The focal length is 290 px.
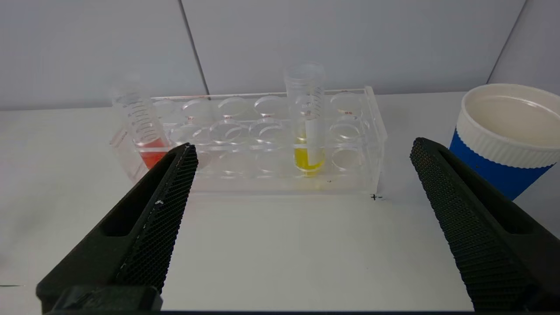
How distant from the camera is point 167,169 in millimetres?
105

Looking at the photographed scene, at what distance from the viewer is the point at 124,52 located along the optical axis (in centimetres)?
37.8

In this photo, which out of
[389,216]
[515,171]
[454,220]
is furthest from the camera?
[389,216]

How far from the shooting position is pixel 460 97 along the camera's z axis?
0.377 metres

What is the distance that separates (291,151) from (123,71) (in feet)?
0.922

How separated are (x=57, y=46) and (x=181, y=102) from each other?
226 millimetres

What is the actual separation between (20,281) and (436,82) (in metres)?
0.510

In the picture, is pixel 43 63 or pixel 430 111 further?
pixel 43 63

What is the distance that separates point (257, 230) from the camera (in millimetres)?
256

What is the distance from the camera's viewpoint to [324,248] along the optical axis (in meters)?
0.239

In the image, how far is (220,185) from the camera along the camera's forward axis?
29.2cm

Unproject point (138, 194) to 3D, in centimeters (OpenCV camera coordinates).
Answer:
(-4.6, 1.1, 9.2)

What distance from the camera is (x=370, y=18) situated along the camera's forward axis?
33.9 cm

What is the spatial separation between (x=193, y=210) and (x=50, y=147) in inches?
9.53

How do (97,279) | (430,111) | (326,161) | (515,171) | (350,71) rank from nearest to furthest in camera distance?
(97,279) < (515,171) < (326,161) < (430,111) < (350,71)

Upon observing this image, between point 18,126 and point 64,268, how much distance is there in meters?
0.481

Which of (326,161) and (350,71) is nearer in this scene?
(326,161)

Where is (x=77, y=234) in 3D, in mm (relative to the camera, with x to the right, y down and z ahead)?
(-195, 70, 269)

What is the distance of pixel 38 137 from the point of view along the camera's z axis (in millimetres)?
387

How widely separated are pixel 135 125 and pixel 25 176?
0.196 m

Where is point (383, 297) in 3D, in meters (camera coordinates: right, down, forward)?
(0.074, 0.100, 0.209)

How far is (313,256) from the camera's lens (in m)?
0.234

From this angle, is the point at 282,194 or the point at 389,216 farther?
the point at 282,194
